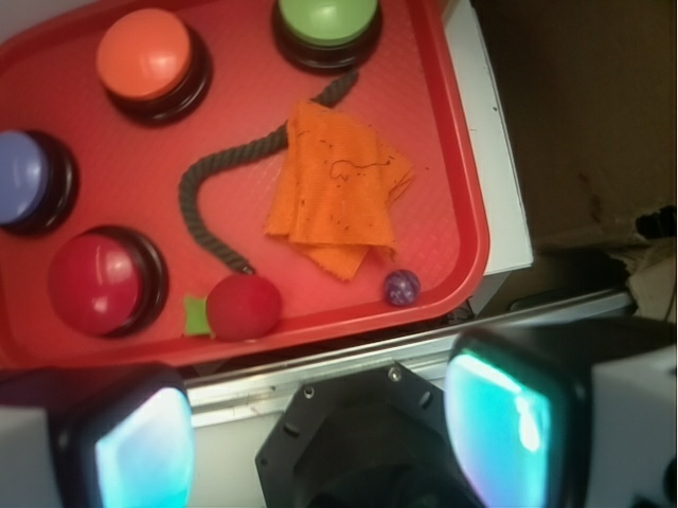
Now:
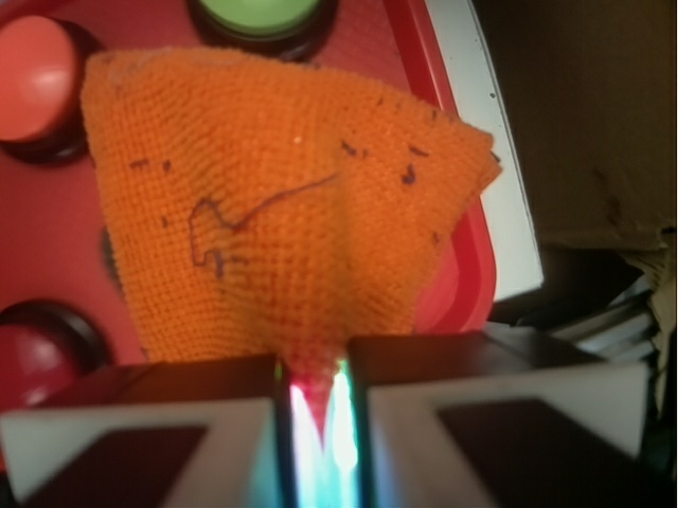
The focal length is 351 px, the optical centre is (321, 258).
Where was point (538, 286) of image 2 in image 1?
[529, 265]
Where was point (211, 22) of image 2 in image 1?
[288, 35]
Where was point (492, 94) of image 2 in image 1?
[494, 108]
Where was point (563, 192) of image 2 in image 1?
[555, 196]
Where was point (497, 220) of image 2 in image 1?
[494, 205]
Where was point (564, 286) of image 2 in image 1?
[557, 281]
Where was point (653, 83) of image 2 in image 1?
[621, 97]
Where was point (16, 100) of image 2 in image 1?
[140, 68]
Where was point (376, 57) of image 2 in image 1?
[406, 73]
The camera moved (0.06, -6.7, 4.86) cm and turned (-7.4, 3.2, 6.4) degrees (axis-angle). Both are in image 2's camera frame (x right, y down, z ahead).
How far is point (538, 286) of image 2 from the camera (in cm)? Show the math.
Same point in image 1: (529, 265)
Lens distortion: small
With the camera's turn undone = (529, 265) rotated by (7.4, -3.2, -6.4) degrees = (502, 198)
Parallax in y = 198 - 286 = -88 px
Pixels from centre = 198 - 258 = -60 px
Depth = (focal length * move down - pixels from centre * move ahead) / parallax = (351 * (-6.7) - (-60) * 4.86) / (-88) = (-2351.7 - (-291.6)) / (-88) = -2060.1 / (-88) = 23.4 cm
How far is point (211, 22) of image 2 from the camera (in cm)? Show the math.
Same point in image 1: (288, 35)
Lens distortion: too large to triangulate
Depth: about 18.2 cm
